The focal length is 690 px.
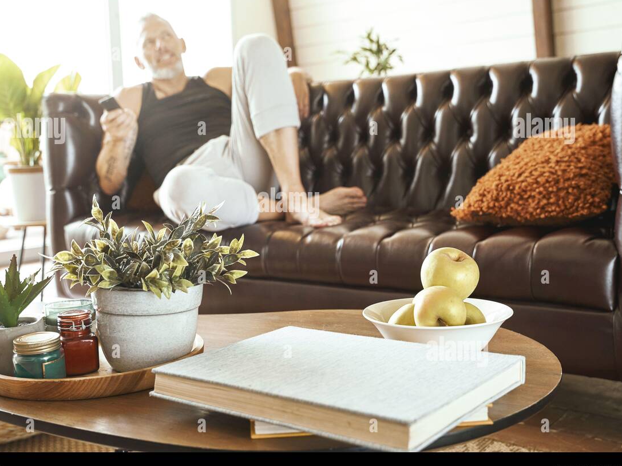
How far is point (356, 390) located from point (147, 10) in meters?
4.74

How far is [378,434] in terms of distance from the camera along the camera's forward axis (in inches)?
25.0

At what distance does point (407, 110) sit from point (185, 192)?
88 cm

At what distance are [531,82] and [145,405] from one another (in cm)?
187

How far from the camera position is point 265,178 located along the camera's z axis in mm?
2555

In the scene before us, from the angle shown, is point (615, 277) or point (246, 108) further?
point (246, 108)

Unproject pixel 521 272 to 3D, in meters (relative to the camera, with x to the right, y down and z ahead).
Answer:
(0.51, 0.10, 1.70)

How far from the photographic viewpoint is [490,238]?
5.91ft

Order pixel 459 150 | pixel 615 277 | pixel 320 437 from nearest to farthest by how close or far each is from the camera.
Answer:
pixel 320 437 → pixel 615 277 → pixel 459 150

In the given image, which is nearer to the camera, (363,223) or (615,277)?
(615,277)

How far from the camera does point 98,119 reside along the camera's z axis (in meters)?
2.74

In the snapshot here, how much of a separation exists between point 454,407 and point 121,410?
0.39 metres

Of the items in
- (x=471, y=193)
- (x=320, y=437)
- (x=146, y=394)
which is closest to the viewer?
(x=320, y=437)

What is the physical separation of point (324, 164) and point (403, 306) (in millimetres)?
1676

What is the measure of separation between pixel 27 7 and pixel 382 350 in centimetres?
434

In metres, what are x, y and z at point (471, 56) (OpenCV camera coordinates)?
(1.10, -1.21, 4.73)

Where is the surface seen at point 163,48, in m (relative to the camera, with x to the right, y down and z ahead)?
(-0.58, -0.73, 2.69)

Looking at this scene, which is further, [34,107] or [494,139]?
[34,107]

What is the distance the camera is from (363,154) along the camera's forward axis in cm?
262

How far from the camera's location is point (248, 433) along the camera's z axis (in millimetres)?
732

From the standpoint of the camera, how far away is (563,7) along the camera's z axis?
14.0 ft

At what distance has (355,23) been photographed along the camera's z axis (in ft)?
17.1

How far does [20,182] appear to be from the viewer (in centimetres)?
348
